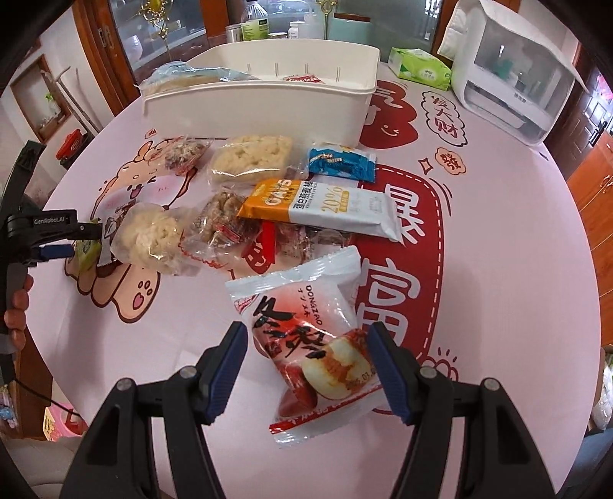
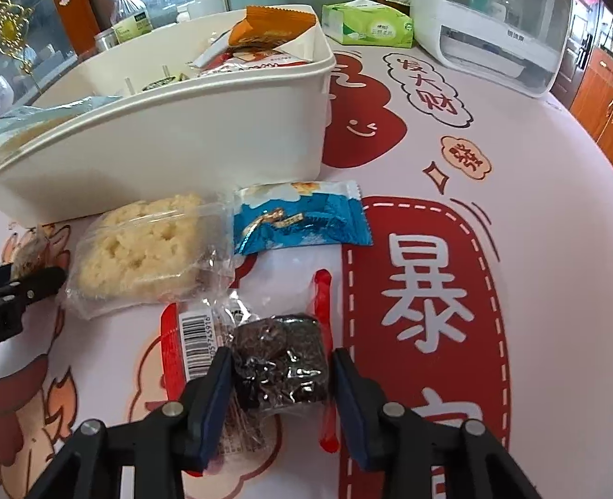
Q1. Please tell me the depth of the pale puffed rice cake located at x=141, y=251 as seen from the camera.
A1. It's roughly 12.6 cm from the lens.

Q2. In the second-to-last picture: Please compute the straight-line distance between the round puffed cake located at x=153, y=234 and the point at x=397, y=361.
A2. Estimated: 19.5 cm.

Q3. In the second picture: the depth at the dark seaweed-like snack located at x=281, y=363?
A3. Estimated at 10.3 cm.

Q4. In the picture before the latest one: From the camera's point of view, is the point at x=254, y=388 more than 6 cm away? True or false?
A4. True

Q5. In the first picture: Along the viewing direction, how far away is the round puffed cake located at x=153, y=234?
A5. Approximately 16.5 cm.

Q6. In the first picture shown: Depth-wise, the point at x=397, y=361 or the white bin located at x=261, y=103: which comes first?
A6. Closer: the point at x=397, y=361

